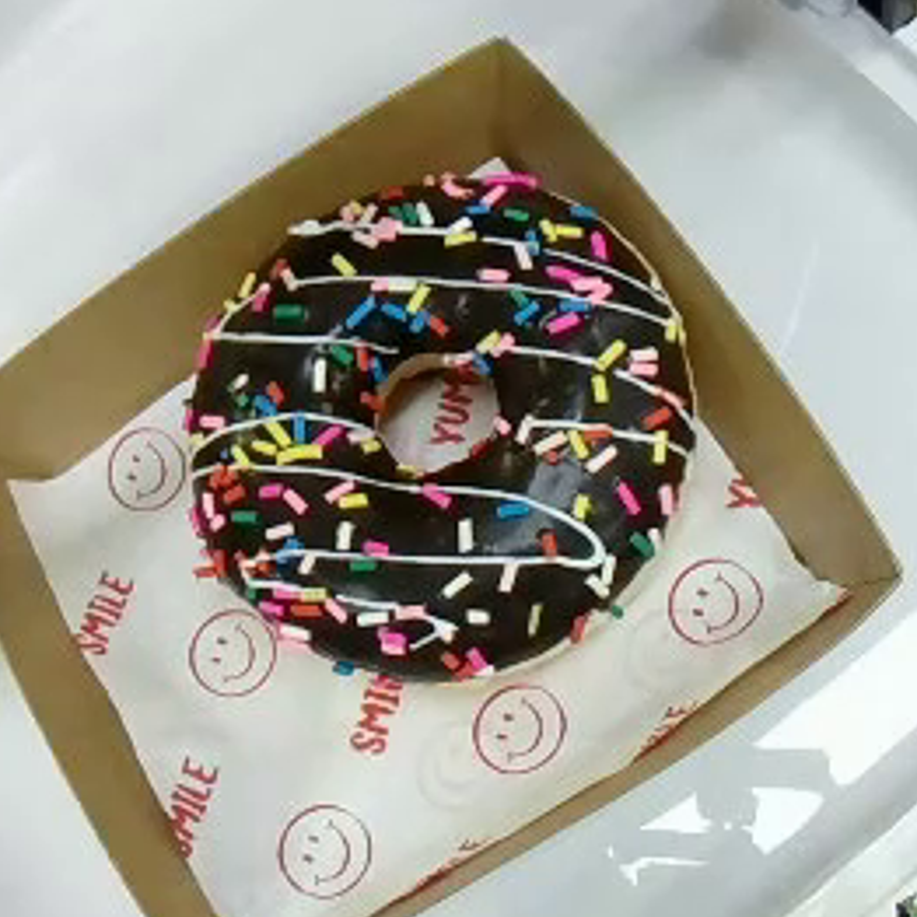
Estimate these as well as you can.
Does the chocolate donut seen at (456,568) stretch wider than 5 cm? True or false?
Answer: true
